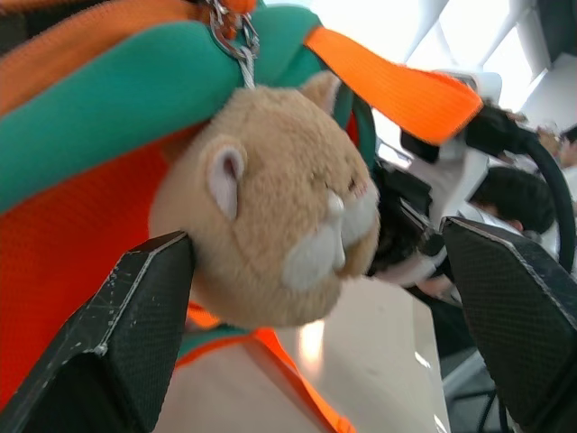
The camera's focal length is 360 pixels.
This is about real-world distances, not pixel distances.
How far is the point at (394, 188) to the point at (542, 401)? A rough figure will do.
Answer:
12 cm
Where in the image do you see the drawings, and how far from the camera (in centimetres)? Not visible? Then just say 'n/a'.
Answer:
n/a
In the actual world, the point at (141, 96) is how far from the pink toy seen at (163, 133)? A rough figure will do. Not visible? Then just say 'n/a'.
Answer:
n/a
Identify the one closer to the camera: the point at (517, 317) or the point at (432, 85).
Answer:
The point at (517, 317)
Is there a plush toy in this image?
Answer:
Yep
